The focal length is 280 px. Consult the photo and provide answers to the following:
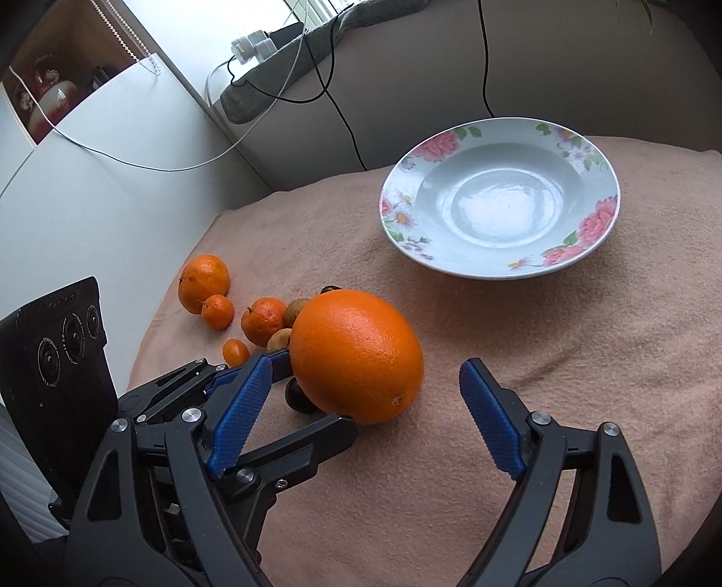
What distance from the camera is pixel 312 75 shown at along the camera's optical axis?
0.331 m

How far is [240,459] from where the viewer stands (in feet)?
0.260

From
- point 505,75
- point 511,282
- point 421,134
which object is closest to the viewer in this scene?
point 511,282

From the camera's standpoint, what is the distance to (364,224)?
0.248 metres

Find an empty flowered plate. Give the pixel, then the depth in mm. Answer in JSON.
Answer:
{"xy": [564, 140], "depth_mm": 154}

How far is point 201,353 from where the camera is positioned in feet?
0.853

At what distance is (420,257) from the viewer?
0.156m

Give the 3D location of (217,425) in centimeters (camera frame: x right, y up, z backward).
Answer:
(-4.2, -4.1, -6.6)

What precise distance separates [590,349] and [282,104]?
51.3 cm

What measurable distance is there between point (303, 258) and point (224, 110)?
1.327 ft

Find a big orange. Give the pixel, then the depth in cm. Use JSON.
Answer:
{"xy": [357, 357], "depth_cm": 11.1}

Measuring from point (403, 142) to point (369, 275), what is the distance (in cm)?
29.2

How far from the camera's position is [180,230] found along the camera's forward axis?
16.41 inches

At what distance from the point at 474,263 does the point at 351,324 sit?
0.078 meters

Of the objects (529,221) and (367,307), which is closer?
(367,307)

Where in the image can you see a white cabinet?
(90, 190)

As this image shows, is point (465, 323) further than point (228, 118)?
No

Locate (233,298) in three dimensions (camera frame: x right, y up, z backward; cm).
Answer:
(-14.6, -1.5, -29.0)

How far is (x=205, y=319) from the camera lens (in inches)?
10.12

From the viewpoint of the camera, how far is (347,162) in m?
0.464
